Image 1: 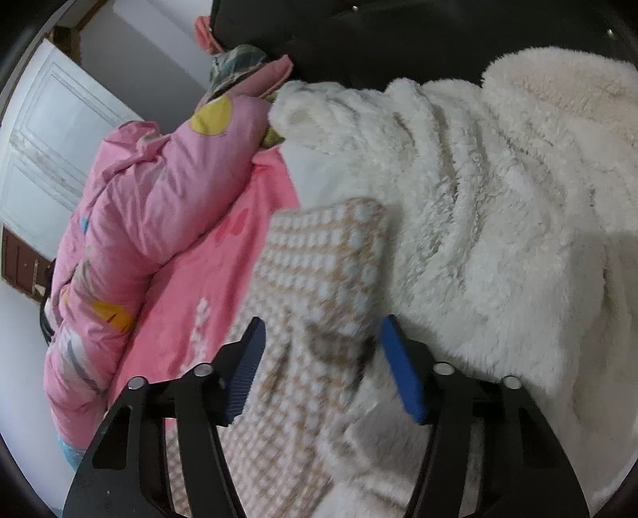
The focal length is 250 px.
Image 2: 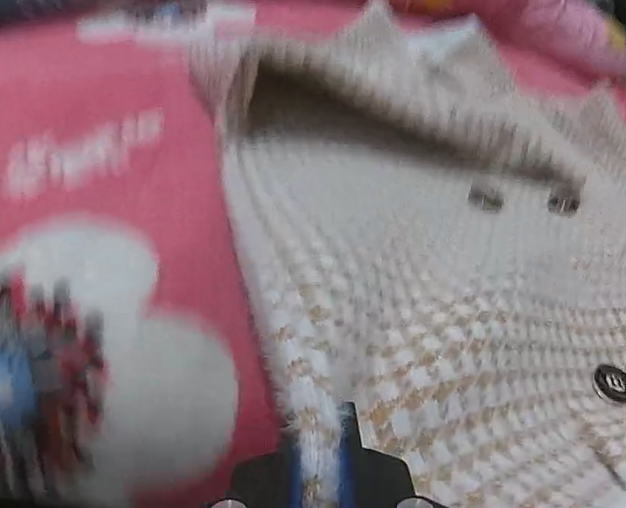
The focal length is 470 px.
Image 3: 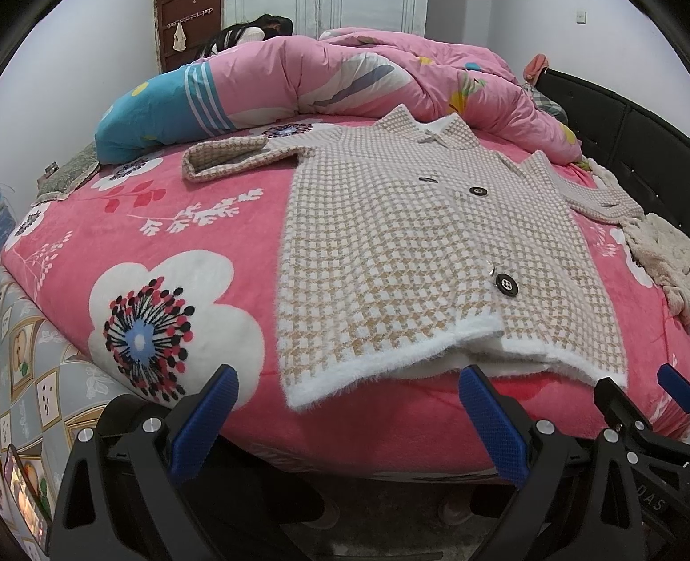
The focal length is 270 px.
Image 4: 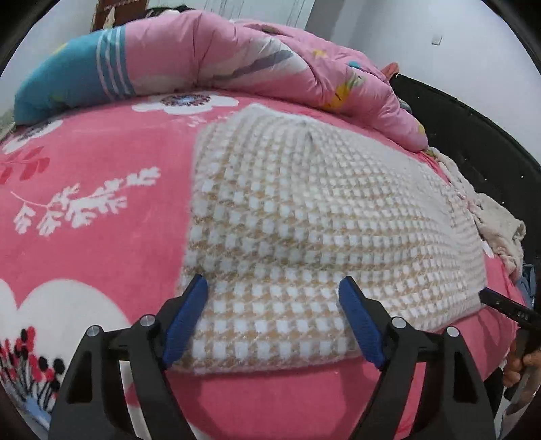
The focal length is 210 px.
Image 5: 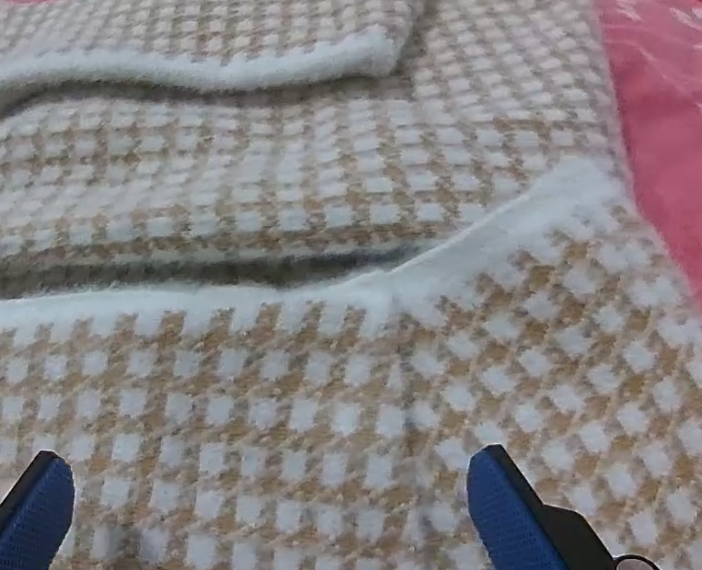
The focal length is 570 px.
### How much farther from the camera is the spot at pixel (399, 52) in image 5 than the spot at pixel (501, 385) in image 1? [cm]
14.8 centimeters

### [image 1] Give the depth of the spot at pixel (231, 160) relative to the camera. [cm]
~30.8 centimeters

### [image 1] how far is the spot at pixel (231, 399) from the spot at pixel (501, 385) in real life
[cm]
~9.4 centimeters

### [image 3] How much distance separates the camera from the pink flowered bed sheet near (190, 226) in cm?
~30.3 centimeters

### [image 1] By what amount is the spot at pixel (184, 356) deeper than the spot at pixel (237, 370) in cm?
~16.4 centimeters

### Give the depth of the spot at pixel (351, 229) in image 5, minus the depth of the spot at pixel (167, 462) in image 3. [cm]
11.1 centimeters

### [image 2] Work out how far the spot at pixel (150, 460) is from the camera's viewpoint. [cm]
~20.7 centimeters

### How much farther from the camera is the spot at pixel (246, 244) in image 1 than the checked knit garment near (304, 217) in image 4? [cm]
10.0 centimeters

